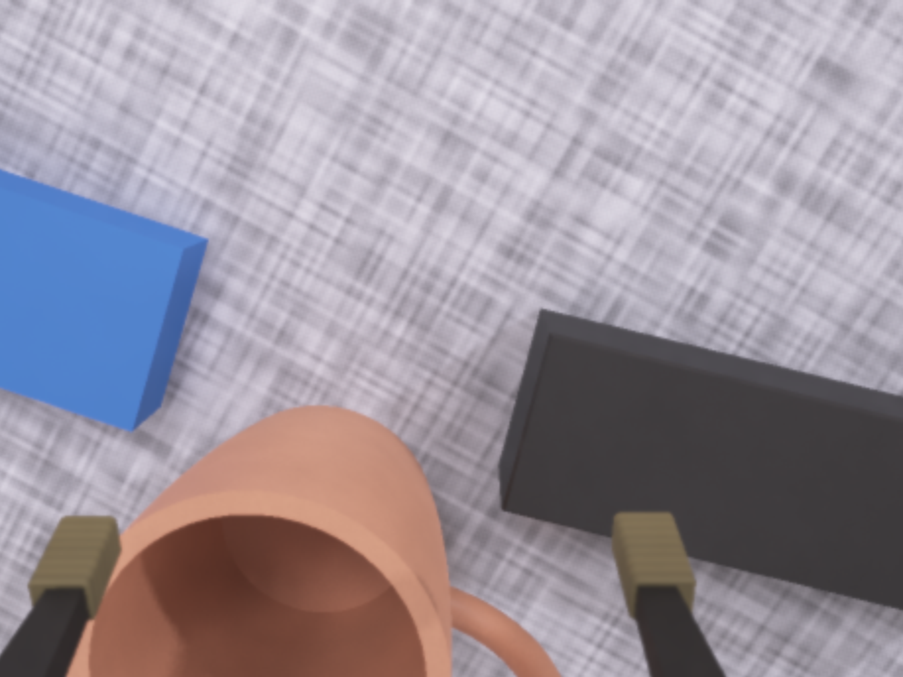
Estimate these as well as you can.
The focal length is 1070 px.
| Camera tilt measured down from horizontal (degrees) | 79 |
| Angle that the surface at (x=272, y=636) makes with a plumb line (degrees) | 7 |
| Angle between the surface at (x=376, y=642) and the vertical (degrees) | 6 |
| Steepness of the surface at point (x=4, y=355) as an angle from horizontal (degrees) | 0 |
